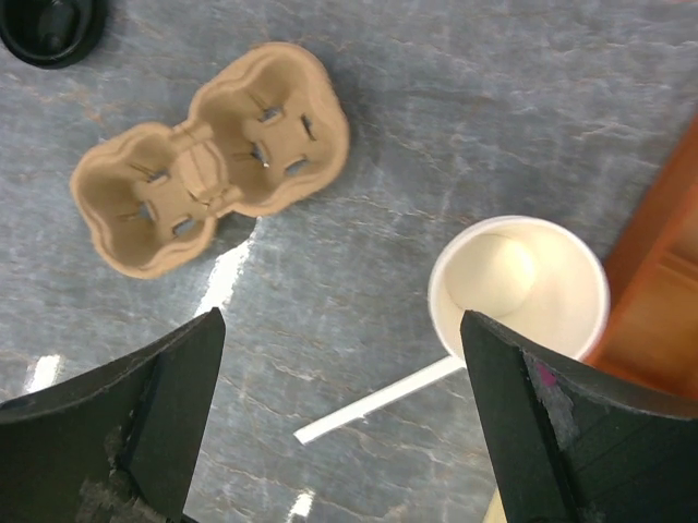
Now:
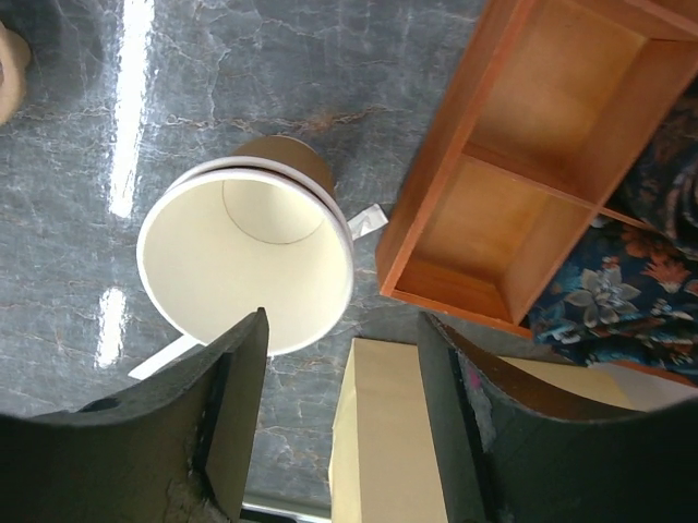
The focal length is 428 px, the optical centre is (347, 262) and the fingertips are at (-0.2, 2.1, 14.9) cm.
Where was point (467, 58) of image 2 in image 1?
[656, 192]
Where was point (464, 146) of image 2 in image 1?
[660, 257]
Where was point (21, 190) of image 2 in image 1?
[277, 249]
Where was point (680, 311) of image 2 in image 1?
out of view
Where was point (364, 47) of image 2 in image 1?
[571, 177]
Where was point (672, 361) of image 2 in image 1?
out of view
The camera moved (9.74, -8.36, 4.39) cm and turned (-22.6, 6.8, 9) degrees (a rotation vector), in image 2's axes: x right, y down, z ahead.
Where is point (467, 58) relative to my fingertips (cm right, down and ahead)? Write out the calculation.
Match in image 1: (656, 192)
Lens distortion: small
Corrected for the turn = (656, 192) rotated by (22.6, -6.8, -9) degrees = (601, -42)
Shift in x = 601 − 467 = 134 px
Pixels from centre = 601 − 347 = 254 px
Depth = (focal length × move right − pixels from centre × move ahead) ÷ shift = (428 × 9.74 − 254 × 4.39) ÷ 134 = (4168.72 − 1115.06) ÷ 134 = 3053.66 ÷ 134 = 22.8 cm
Right of the camera ≈ 6.5 cm
Down from the camera ≈ -11.0 cm
From the fingertips = (right, down, depth) − fingertips = (6.5, -11.0, 22.8) − (-0.2, 2.1, 14.9) = (6.7, -13.1, 7.9) cm
Between the fingers? no
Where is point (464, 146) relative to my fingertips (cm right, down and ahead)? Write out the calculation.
Match in image 1: (660, 257)
Lens distortion: small
Corrected for the turn = (660, 257) rotated by (22.6, -6.8, -9) degrees = (598, 37)
Shift in x = 598 − 464 = 134 px
Pixels from centre = 598 − 347 = 251 px
Depth = (focal length × move right − pixels from centre × move ahead) ÷ shift = (428 × 9.74 − 251 × 4.39) ÷ 134 = (4168.72 − 1101.89) ÷ 134 = 3066.83 ÷ 134 = 22.9 cm
Right of the camera = (x − centre x) × depth ÷ focal length = (464 − 347) × 22.9 ÷ 428 = 6.3 cm
Down from the camera = (y − centre y) × depth ÷ focal length = (146 − 262) × 22.9 ÷ 428 = -6.2 cm
From the fingertips = (right, down, depth) − fingertips = (6.3, -6.2, 22.9) − (-0.2, 2.1, 14.9) = (6.5, -8.3, 8.0) cm
Between the fingers? no
